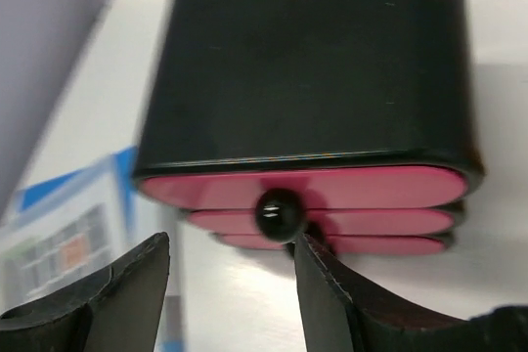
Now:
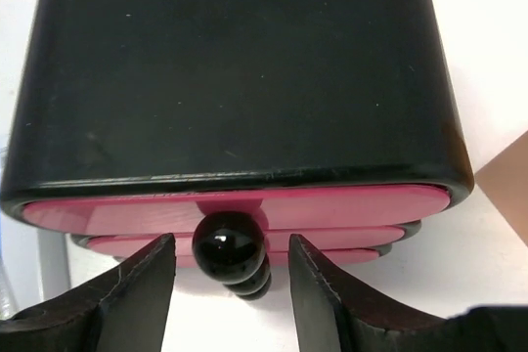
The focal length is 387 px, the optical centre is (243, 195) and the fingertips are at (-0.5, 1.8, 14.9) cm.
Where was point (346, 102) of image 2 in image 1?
[366, 101]
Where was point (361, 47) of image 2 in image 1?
[383, 58]
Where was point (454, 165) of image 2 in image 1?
[460, 151]
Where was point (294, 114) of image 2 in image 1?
[325, 112]
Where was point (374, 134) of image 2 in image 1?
[387, 125]
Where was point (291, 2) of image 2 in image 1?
[333, 27]
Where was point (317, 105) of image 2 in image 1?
[343, 104]
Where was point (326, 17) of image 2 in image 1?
[358, 36]
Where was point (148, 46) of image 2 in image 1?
[228, 69]
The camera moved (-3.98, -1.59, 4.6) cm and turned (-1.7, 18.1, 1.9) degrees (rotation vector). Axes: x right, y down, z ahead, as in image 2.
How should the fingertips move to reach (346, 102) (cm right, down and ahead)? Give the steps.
Match in image 1: (366, 101)
Lens distortion: small
Corrected for the turn = (366, 101) rotated by (1.7, -18.1, -1.9) degrees = (237, 91)
Disparity in x = 237 - 346 = -109 px
Pixels from centre = 237 - 243 = -6 px
Depth = (focal length * move right - pixels from centre * move ahead) / disparity = (387 * (-3.98) - (-6) * 4.6) / (-109) = (-1540.26 - (-27.6)) / (-109) = -1512.66 / (-109) = 13.9 cm
Right of the camera = (x - centre x) * depth / focal length = (346 - 243) * 13.9 / 387 = 3.7 cm
Down from the camera = (y - centre y) * depth / focal length = (102 - 195) * 13.9 / 387 = -3.3 cm
From the fingertips = (right, down, depth) - fingertips = (3.7, -3.3, 13.9) - (-0.5, 1.8, 14.9) = (4.2, -5.1, -1.0) cm
If I closed now, would that point be between the fingertips? no
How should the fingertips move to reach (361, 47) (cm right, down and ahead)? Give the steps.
Match in image 1: (383, 58)
Lens distortion: small
Corrected for the turn = (383, 58) rotated by (1.7, -18.1, -1.9) degrees = (251, 51)
Disparity in x = 251 - 361 = -110 px
Pixels from centre = 251 - 243 = 8 px
Depth = (focal length * move right - pixels from centre * move ahead) / disparity = (387 * (-3.98) - 8 * 4.6) / (-110) = (-1540.26 - 36.8) / (-110) = -1577.06 / (-110) = 14.3 cm
Right of the camera = (x - centre x) * depth / focal length = (361 - 243) * 14.3 / 387 = 4.4 cm
Down from the camera = (y - centre y) * depth / focal length = (47 - 195) * 14.3 / 387 = -5.5 cm
From the fingertips = (right, down, depth) - fingertips = (4.4, -5.5, 14.3) - (-0.5, 1.8, 14.9) = (4.9, -7.3, -0.6) cm
If I closed now, would that point be between the fingertips? no
